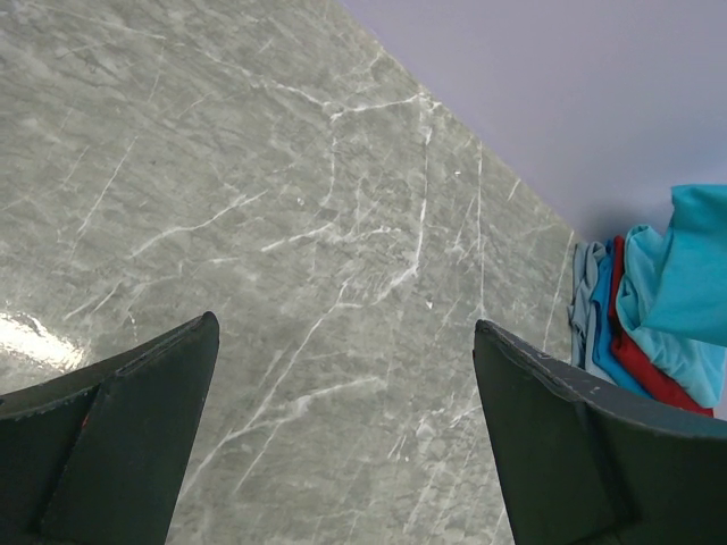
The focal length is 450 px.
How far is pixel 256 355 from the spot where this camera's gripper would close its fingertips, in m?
0.216

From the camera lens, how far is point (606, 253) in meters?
0.697

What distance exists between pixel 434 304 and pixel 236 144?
25.7 centimetres

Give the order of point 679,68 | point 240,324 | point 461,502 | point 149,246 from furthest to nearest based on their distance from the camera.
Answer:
point 679,68 → point 461,502 → point 240,324 → point 149,246

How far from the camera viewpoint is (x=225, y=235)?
1.173 ft

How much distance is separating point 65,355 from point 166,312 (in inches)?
2.59

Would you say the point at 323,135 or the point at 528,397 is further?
the point at 323,135

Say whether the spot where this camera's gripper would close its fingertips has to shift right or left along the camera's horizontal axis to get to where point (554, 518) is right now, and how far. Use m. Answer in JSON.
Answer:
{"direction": "right", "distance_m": 0.044}

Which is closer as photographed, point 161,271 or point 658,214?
point 161,271

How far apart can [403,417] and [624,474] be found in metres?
0.370

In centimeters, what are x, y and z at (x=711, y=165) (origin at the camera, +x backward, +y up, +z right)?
(-57.8, 14.5, 46.0)

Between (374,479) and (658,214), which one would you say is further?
(658,214)

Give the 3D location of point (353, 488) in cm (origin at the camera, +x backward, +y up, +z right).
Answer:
(-36.6, -17.7, -0.7)

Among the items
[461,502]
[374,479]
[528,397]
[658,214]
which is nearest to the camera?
[528,397]

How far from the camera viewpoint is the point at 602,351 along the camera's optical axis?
1.999 ft

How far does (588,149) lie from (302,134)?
16.15 inches

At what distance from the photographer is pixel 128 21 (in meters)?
0.355

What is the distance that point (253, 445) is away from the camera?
32.6 centimetres

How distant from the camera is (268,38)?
44.2 cm

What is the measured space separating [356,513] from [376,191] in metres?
0.309

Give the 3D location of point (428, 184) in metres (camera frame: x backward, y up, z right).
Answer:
(-0.535, 0.109, 0.080)

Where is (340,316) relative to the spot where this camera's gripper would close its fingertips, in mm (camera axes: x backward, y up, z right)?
(-256, -19, -14)

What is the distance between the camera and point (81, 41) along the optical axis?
328 mm

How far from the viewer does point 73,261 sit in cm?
28.7

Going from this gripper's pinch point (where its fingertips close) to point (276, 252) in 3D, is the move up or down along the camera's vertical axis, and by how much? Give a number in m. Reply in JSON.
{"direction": "up", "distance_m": 0.037}

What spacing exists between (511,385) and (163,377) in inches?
3.41

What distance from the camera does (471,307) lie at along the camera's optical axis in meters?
0.524
